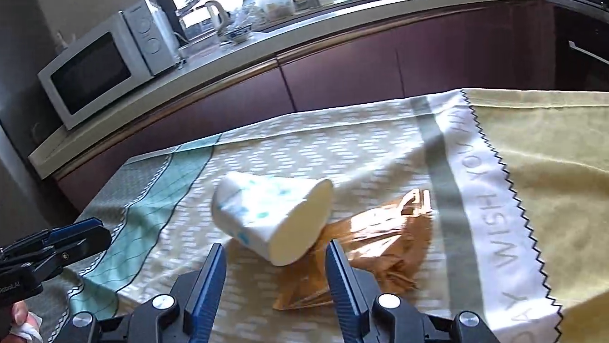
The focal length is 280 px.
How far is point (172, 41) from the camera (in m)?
0.81
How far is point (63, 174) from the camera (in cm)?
64.1
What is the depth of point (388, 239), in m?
0.15
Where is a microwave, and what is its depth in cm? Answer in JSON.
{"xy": [134, 45], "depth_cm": 68.6}
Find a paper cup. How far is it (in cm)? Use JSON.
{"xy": [276, 216], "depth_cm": 17.7}
